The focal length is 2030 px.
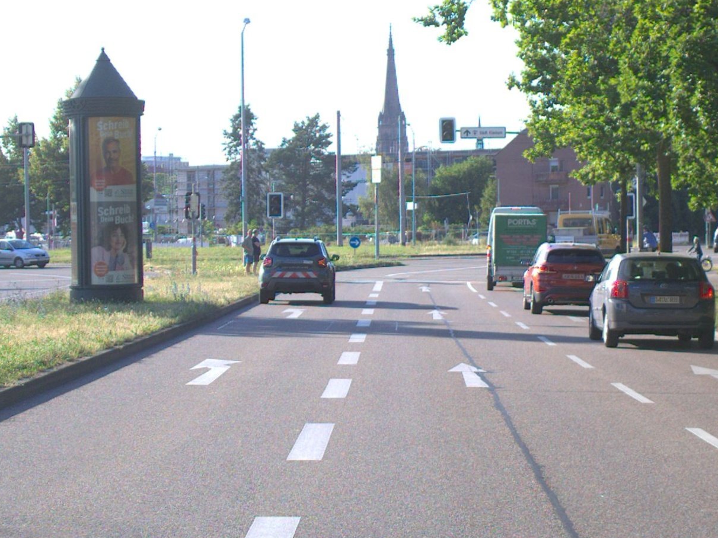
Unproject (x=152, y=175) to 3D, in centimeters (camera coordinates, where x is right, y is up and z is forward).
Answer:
(-430, 193, 4213)

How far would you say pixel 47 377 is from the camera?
68.2 ft

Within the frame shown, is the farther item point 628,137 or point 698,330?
point 628,137

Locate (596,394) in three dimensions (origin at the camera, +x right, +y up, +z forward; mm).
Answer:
(2461, -1300, 21116)

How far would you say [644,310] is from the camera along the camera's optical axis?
98.9ft

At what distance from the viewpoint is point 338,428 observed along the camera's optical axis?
16890 millimetres

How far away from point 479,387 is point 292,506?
1009 cm

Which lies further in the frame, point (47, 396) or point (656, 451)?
point (47, 396)

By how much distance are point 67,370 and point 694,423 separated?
743 centimetres

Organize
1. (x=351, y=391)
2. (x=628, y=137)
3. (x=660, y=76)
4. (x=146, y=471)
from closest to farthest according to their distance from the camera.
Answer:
(x=146, y=471)
(x=351, y=391)
(x=660, y=76)
(x=628, y=137)

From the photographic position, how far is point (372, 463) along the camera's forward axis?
14276 millimetres

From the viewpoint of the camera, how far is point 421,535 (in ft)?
35.5

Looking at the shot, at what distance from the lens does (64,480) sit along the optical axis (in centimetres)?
1307

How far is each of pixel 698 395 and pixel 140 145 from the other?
2253 cm

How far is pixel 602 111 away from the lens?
53555 mm

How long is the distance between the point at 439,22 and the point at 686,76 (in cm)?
803

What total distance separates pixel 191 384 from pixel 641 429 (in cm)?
672

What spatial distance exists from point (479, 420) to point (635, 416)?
5.33 feet

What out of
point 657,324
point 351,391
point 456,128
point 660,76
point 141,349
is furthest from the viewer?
point 456,128

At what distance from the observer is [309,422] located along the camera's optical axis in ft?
57.5

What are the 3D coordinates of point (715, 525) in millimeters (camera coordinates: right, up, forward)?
(1982, -1419, 11318)

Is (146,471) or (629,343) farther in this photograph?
(629,343)

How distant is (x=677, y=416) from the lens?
18.5 meters
